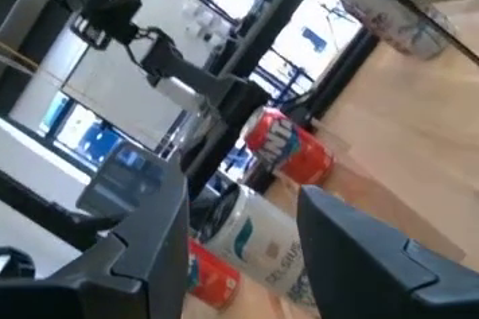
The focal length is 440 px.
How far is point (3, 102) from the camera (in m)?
2.787
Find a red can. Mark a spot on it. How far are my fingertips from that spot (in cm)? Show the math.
Where the fingertips would meet: pixel (255, 198), depth ~ 10.9 cm
Red can: pixel (289, 150), depth ~ 57.7 cm
Ahead = object depth - fingertip depth = 57.7 - 10.9 = 46.8 cm
Right of the fingertips ~ 9.1 cm
Down from the fingertips ~ 1.5 cm
Distance = sqrt(ahead**2 + right**2 + down**2) = sqrt(46.8**2 + 9.1**2 + 1.5**2) = 47.7 cm
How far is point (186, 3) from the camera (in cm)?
226.0
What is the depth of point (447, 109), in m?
0.425
